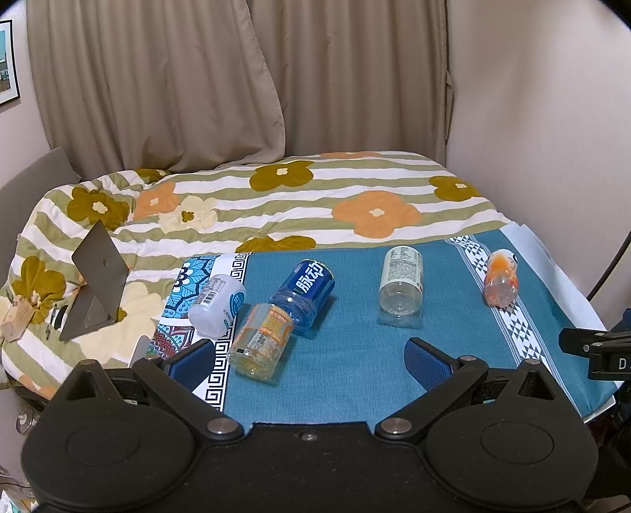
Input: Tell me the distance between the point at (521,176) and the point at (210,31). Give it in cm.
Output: approximately 144.8 cm
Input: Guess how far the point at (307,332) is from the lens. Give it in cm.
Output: approximately 39.8 cm
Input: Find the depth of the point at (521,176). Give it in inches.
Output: approximately 34.7 in
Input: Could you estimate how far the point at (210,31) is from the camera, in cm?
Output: approximately 92.6 cm
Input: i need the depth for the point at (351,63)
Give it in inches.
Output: approximately 45.4 in
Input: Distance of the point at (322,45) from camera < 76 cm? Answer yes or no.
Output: no
